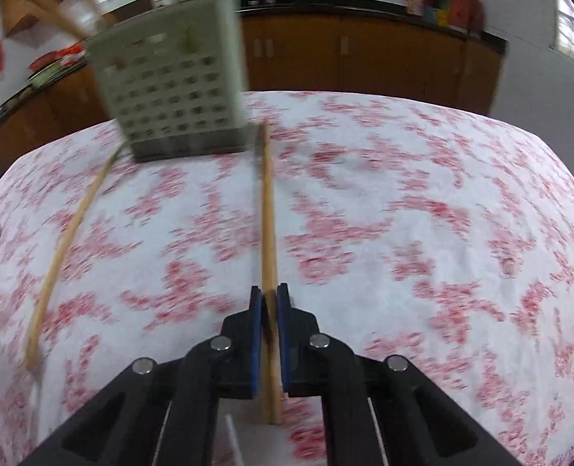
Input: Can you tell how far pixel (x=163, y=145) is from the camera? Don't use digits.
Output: twenty-one centimetres
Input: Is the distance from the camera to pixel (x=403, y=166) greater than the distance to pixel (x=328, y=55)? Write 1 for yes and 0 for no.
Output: 0
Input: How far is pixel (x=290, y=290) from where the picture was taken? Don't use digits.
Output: thirteen centimetres
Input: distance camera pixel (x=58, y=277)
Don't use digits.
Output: thirteen centimetres
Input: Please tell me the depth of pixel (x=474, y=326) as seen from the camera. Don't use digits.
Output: eleven centimetres
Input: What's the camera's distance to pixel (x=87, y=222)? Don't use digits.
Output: seventeen centimetres
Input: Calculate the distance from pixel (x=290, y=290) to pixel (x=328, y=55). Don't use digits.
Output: one hundred thirty-four centimetres
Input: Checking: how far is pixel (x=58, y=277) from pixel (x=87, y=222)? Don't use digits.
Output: six centimetres
